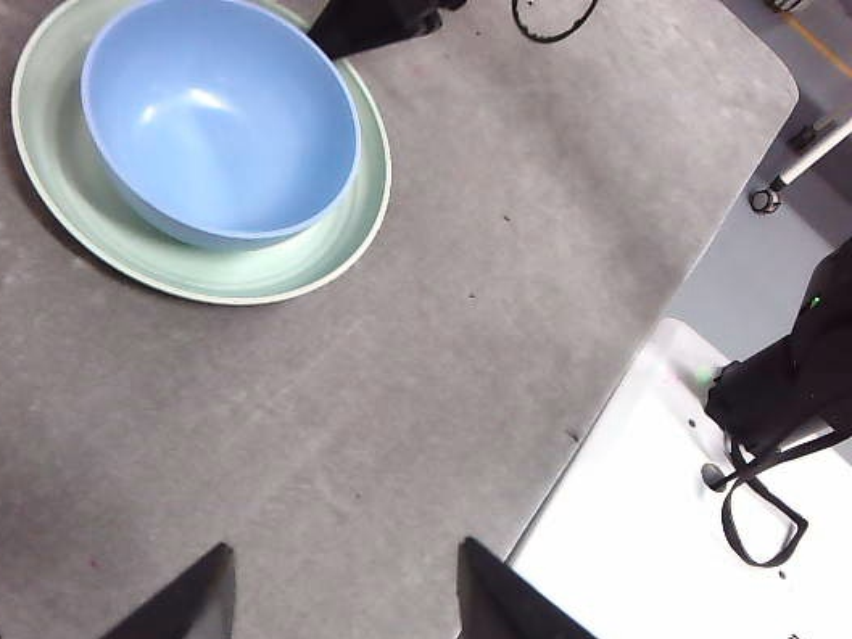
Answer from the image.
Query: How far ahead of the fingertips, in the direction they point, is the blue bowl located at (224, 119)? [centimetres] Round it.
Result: 34 cm forward.
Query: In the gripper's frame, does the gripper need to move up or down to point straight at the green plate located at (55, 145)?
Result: It's up in the gripper's frame.
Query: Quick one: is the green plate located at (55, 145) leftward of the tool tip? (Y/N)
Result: Y
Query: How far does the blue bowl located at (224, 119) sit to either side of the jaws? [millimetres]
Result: Around 72 mm left.
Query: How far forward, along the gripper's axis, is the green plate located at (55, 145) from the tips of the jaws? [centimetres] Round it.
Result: 29 cm from the fingertips.
